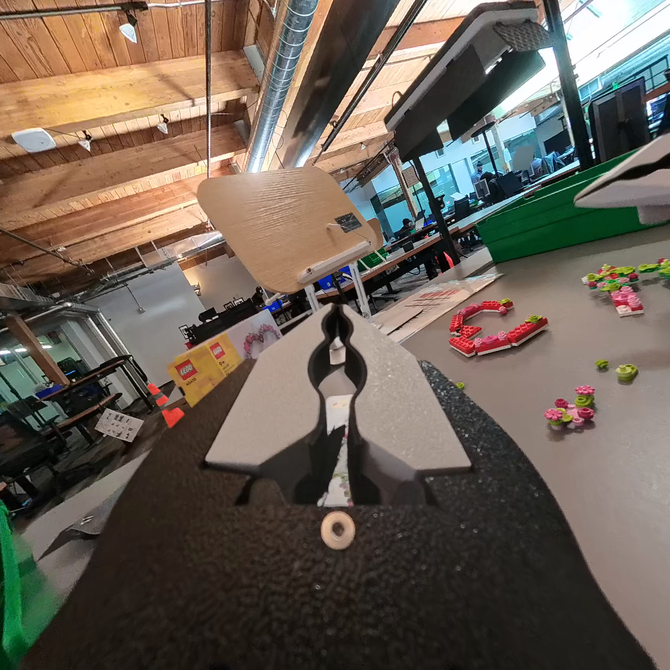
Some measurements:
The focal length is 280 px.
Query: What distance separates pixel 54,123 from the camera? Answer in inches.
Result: 97.6
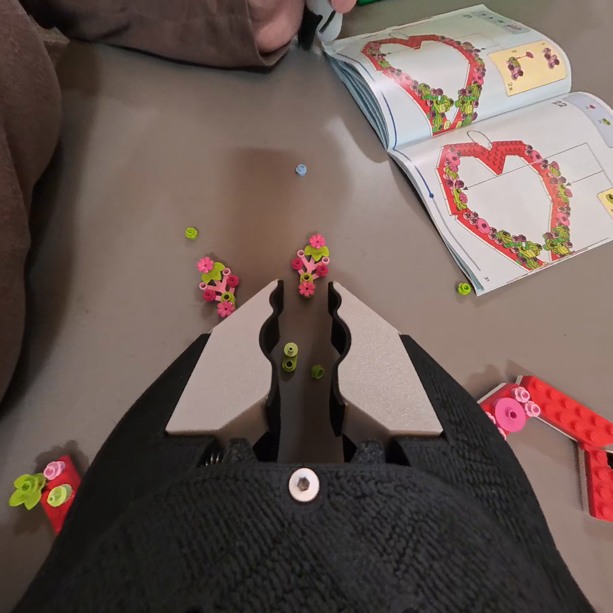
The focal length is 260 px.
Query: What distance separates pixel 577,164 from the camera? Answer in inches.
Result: 7.4
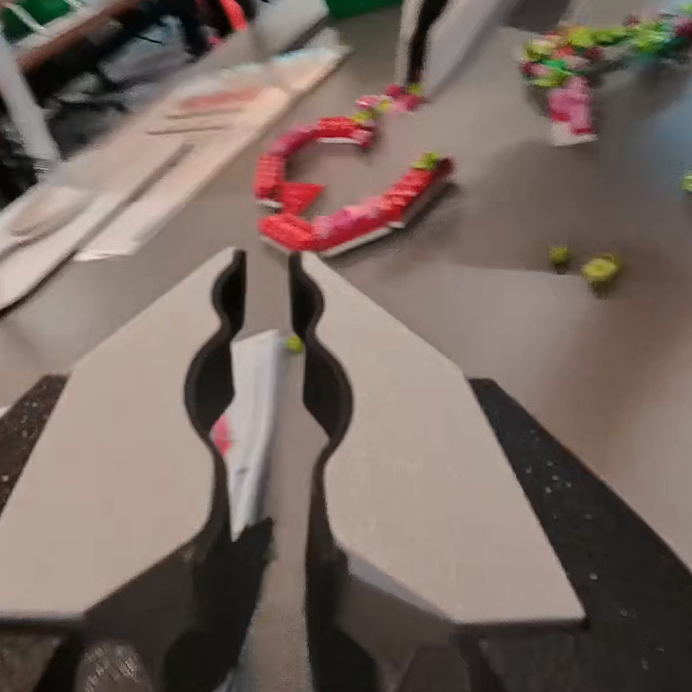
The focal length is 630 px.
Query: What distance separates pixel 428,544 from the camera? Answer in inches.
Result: 2.9
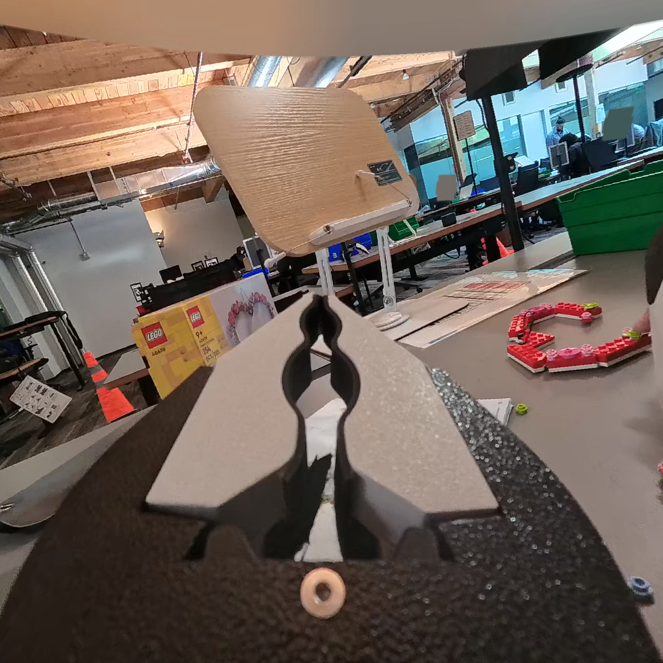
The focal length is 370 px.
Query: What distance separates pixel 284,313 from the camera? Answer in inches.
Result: 4.6
